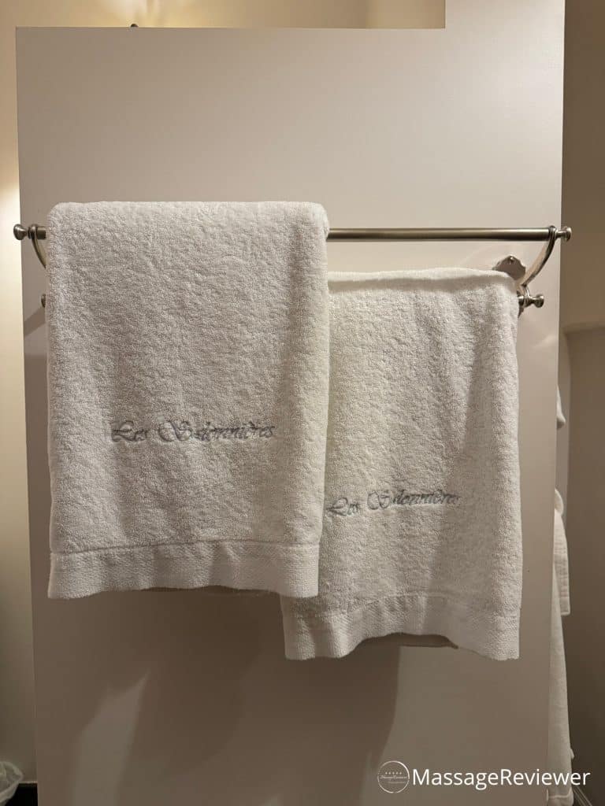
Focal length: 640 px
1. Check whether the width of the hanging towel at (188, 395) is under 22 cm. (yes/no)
no
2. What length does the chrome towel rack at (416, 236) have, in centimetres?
65.9 cm
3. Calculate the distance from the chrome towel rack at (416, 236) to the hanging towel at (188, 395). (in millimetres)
330 mm
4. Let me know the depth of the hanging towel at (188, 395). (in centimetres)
72.8 cm
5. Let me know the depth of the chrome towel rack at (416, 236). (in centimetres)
76.9 cm
